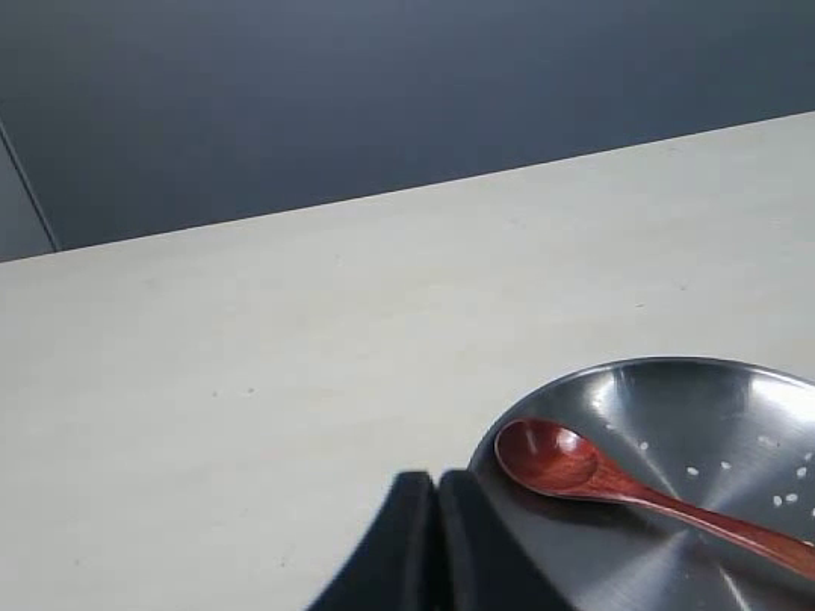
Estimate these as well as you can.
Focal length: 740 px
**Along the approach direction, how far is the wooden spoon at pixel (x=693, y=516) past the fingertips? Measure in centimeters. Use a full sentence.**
Depth-wise, along the approach, the wooden spoon at pixel (x=693, y=516) lies in front of the fingers by 16.5 centimeters.

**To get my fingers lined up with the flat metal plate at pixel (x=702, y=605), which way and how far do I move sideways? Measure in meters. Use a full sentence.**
Measured sideways from the fingers, the position of the flat metal plate at pixel (x=702, y=605) is 0.106 meters right.

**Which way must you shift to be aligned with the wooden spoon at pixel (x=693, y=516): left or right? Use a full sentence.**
Compared with the jaws, the wooden spoon at pixel (x=693, y=516) is off to the right.

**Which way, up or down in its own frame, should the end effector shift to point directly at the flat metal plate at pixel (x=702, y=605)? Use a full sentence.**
For pointing at the flat metal plate at pixel (x=702, y=605), the required vertical shift in gripper coordinates is down.

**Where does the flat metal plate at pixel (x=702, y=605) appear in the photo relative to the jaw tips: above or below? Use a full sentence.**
The flat metal plate at pixel (x=702, y=605) appears below the jaw tips in the photo.

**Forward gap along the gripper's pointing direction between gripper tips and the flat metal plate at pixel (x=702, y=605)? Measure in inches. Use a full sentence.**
Ignoring sideways offset, the flat metal plate at pixel (x=702, y=605) is ahead of the fingertips along the approach axis by 5.4 inches.

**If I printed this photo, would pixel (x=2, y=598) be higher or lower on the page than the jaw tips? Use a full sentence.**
Pixel (x=2, y=598) is lower in the photo.

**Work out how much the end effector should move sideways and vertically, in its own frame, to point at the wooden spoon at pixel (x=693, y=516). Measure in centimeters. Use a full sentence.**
The in-plane displacement from the gripper axis to the wooden spoon at pixel (x=693, y=516) amounts to 11.0 centimeters right and 11.1 centimeters down.

